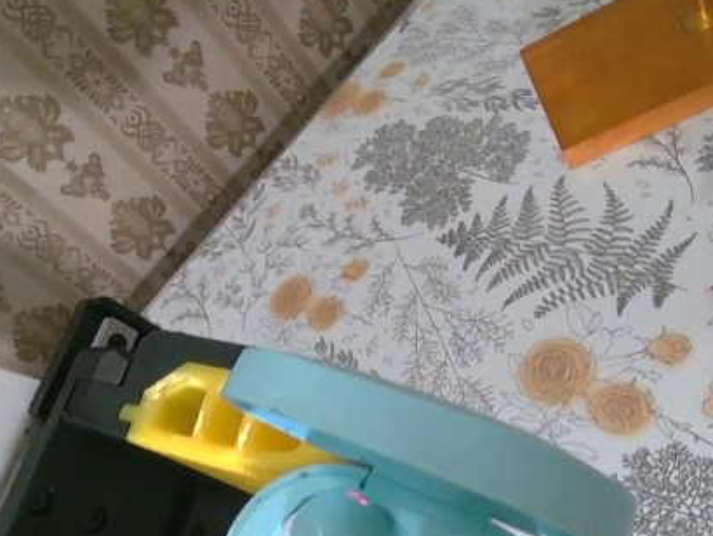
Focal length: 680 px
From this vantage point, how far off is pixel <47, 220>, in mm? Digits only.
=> 611
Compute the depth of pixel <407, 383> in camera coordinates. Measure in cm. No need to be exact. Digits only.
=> 42
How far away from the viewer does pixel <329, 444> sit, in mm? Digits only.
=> 92
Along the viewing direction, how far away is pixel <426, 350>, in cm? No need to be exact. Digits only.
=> 43
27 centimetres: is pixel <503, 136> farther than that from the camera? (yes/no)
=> yes
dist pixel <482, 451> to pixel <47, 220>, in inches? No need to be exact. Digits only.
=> 24
